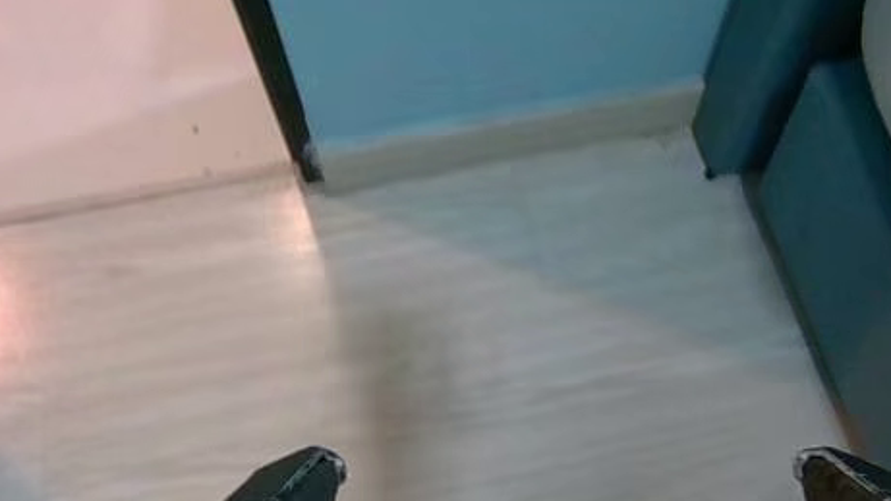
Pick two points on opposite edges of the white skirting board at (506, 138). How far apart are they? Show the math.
Real size ≈ 41.1 cm
Endpoints: (322, 172), (697, 104)
Apparent size = √((697 - 322)² + (172 - 104)²) = 381 px
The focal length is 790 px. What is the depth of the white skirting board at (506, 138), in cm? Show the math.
Distance from the camera = focal length × real size / apparent size = 790 × 41.1 / 381 = 85.2 cm
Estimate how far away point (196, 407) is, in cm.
78.9
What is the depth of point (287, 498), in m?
0.09
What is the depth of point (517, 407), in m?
0.79
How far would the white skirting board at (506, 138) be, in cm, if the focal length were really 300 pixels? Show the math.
Distance from the camera = focal length × real size / apparent size = 300 × 41.1 / 381 = 32.4 cm
